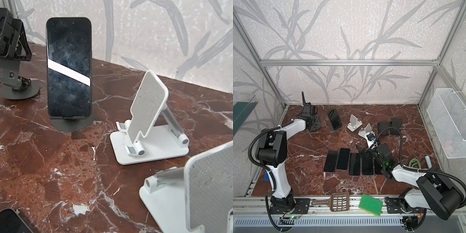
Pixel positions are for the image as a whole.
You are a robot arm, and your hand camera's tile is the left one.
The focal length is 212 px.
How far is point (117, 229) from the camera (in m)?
0.242
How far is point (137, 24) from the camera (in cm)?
52.2
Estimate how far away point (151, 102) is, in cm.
27.3
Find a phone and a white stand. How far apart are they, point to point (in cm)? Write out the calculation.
Phone: at (69, 72), depth: about 33.6 cm
White stand: at (149, 120), depth: about 27.1 cm
Offset in the image plane: about 13.2 cm
Depth offset = 33.6 - 27.1 = 6.5 cm
Distance = sqrt(offset in the image plane^2 + depth offset^2) = sqrt(13.2^2 + 6.5^2) = 14.7 cm
